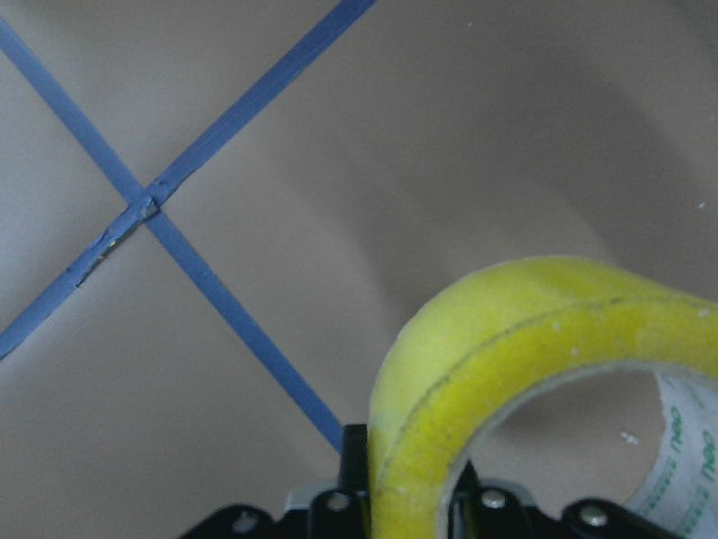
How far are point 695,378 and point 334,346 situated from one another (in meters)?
0.140

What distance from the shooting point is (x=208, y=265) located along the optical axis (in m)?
0.227

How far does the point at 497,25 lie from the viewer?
0.667ft

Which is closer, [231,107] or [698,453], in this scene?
[698,453]

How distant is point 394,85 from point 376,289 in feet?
0.272

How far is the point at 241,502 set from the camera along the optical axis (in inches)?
9.29

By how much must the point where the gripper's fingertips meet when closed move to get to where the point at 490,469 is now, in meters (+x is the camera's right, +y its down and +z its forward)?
(0.043, 0.027, 0.060)

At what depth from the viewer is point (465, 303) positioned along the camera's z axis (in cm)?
12.8

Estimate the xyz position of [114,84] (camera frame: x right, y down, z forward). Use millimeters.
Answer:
(-106, -80, 224)

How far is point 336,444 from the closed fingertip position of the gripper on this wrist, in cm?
7.3

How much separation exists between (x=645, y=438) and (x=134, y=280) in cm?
22.7

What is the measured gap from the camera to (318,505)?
10.9 cm

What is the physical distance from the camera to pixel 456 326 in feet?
0.390

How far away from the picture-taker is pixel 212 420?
234 millimetres

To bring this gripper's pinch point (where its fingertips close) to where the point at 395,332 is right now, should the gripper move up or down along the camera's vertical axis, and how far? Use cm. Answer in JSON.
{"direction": "up", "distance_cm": 3.1}

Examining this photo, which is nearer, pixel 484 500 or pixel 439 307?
pixel 484 500

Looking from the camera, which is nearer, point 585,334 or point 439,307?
point 585,334

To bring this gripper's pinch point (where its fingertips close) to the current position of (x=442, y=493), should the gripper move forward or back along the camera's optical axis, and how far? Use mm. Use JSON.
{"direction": "back", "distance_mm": 46}

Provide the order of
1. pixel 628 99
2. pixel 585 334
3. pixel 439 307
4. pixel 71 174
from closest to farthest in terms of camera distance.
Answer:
pixel 585 334, pixel 439 307, pixel 628 99, pixel 71 174

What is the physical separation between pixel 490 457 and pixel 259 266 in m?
0.127

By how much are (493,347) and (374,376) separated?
0.127m

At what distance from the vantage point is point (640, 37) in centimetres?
19.7

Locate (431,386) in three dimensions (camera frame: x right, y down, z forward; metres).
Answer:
(0.014, 0.024, 0.105)

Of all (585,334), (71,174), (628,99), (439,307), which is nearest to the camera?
(585,334)

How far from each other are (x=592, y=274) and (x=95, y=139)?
206mm

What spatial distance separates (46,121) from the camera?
230 millimetres

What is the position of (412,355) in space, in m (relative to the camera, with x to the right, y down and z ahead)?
(0.013, 0.021, 0.129)
